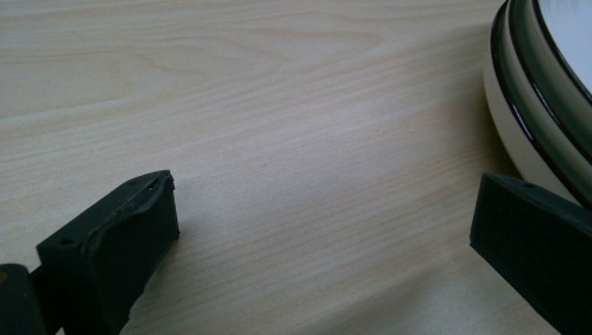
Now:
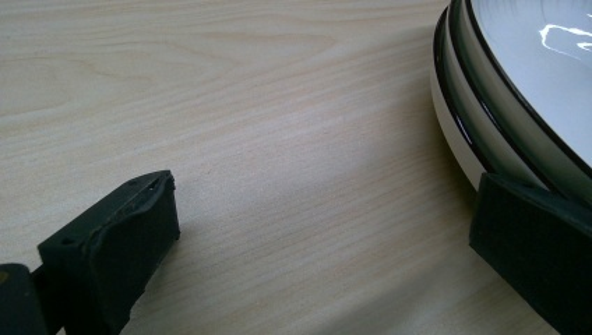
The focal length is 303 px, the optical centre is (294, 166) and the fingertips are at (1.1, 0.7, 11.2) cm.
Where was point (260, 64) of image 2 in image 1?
[308, 61]
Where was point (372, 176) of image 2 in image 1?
[421, 174]
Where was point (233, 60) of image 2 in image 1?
[283, 56]
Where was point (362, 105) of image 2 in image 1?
[411, 103]
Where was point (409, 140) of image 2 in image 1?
[459, 139]
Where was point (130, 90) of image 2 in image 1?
[187, 83]
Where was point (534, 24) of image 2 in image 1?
out of view
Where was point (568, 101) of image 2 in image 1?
out of view
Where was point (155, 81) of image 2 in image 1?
[210, 75]
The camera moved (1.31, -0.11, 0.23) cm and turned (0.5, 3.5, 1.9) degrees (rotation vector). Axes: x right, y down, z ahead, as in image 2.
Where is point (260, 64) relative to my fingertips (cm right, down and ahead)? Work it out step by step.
Same point in image 1: (308, 61)
Lens distortion: small
With the camera's turn undone = (308, 61) rotated by (-0.5, -3.5, -1.9) degrees = (286, 64)
Disparity in x = 286 - 260 = 26 px
Pixels from centre = 286 - 294 = -8 px
Depth = (focal length * move right - pixels from centre * move ahead) / disparity = (303 * 1.31 - (-8) * 0.23) / 26 = (396.93 - (-1.84)) / 26 = 398.77 / 26 = 15.3 cm
Right of the camera = (x - centre x) * depth / focal length = (260 - 294) * 15.3 / 303 = -1.7 cm
Down from the camera = (y - centre y) * depth / focal length = (64 - 166) * 15.3 / 303 = -5.2 cm
Offset = (right, down, depth) - fingertips = (-1.7, -5.2, 15.3) - (1.1, 0.7, 11.2) = (-2.8, -5.9, 4.1) cm
Would the fingertips close on that exact spot? no
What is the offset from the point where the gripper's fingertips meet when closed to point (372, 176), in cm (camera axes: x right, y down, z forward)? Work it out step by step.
Same point in image 1: (421, 174)
Lens distortion: small
With the camera's turn undone = (421, 174) rotated by (-0.5, -3.5, -1.9) degrees = (400, 173)
Disparity in x = 400 - 372 = 28 px
Pixels from centre = 400 - 294 = 106 px
Depth = (focal length * move right - pixels from centre * move ahead) / disparity = (303 * 1.31 - 106 * 0.23) / 28 = (396.93 - 24.38) / 28 = 372.55 / 28 = 13.3 cm
Right of the camera = (x - centre x) * depth / focal length = (372 - 294) * 13.3 / 303 = 3.4 cm
Down from the camera = (y - centre y) * depth / focal length = (176 - 166) * 13.3 / 303 = 0.4 cm
Offset = (right, down, depth) - fingertips = (3.4, 0.4, 13.3) - (1.1, 0.7, 11.2) = (2.3, -0.3, 2.1) cm
Would the fingertips close on that exact spot? no
